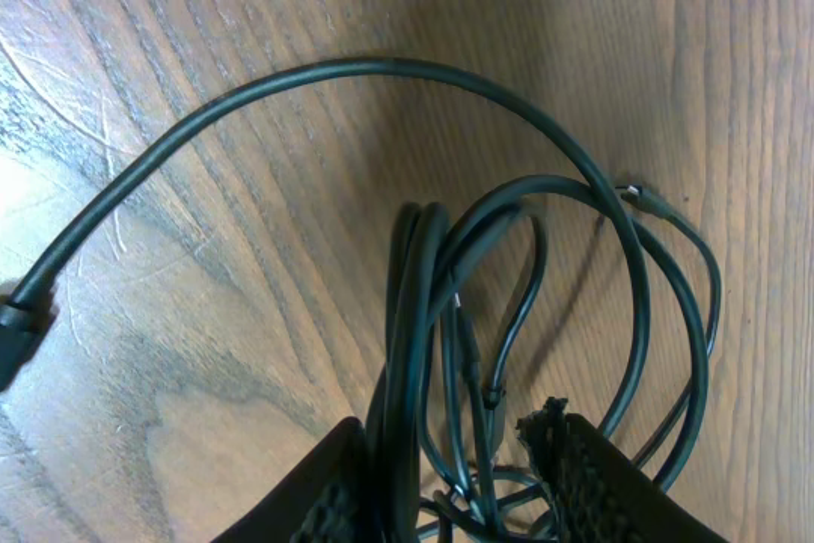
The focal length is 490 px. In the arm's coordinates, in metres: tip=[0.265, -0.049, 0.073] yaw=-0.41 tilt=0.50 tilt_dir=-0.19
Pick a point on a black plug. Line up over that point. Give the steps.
Black plug: pixel (11, 325)
Where the gripper would land: (342, 293)
Error right in the picture: about -0.086 m
Error up in the picture: about 0.007 m (measured in the arm's xy plane; from this camera angle, the point appears below the landing spot)
Picture right, in the arm's axes = (cos(yaw), sin(yaw)) = (cos(-0.41), sin(-0.41)) = (0.917, -0.399)
Picture up, in the arm's axes = (-sin(yaw), cos(yaw)) = (0.399, 0.917)
Move = error right * picture right + error up * picture up = -0.086 * (0.917, -0.399) + 0.007 * (0.399, 0.917) = (-0.076, 0.041) m
Target = tip + move = (0.265, -0.049) + (-0.076, 0.041) = (0.189, -0.008) m
Distance to move = sqrt((-0.076)^2 + 0.041^2) = 0.086 m
Already lined up (within 0.02 m)? 0.086 >= 0.02, so no
